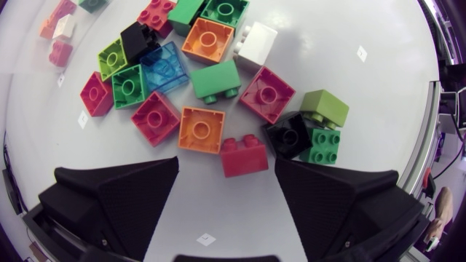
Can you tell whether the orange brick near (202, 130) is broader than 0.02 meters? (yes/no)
yes
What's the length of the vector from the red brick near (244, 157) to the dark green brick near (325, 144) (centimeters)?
7.4 centimeters
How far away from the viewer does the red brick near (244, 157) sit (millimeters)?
111 millimeters
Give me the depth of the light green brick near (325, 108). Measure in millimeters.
109 millimeters
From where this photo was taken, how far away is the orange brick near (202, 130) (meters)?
0.124 meters
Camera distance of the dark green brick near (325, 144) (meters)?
0.123 meters
